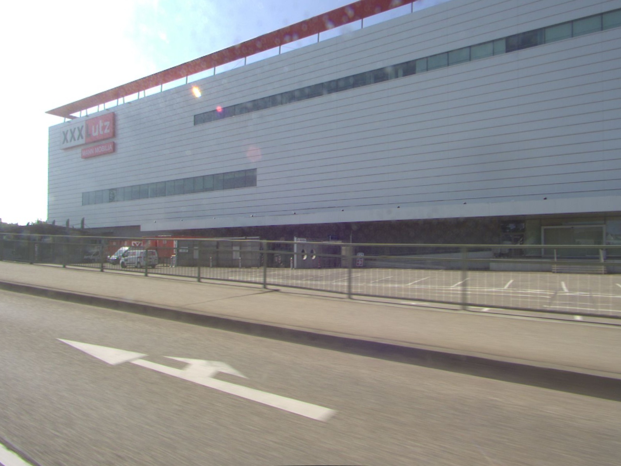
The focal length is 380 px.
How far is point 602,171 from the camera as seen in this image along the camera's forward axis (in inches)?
1304

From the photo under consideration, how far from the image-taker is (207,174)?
58.9 metres

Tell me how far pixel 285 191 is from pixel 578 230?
108ft

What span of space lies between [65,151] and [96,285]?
8549 centimetres

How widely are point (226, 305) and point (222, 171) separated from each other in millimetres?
52044

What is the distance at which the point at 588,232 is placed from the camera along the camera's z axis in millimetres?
33325

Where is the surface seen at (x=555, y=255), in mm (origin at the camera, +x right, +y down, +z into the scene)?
(22797, 1981, 34783)

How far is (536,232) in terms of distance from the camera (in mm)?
36062

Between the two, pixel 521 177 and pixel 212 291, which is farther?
pixel 521 177

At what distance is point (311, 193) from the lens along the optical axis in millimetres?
48932

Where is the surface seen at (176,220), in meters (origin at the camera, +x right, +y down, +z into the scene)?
(-21.69, -1.91, 62.20)

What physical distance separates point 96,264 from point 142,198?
5721 cm

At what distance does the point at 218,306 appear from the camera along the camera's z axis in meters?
7.56

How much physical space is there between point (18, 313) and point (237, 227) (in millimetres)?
41796

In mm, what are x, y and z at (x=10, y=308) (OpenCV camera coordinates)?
(-6441, 1561, 8350)

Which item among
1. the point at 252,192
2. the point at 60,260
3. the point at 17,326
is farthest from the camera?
the point at 252,192

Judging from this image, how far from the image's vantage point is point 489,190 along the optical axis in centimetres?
3789

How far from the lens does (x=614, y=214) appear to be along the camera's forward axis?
108 ft

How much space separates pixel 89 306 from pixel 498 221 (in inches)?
1495

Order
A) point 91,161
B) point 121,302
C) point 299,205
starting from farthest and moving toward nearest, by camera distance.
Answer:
point 91,161
point 299,205
point 121,302

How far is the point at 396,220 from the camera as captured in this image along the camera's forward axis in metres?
37.7

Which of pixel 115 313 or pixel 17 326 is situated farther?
pixel 115 313

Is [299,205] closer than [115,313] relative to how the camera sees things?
No
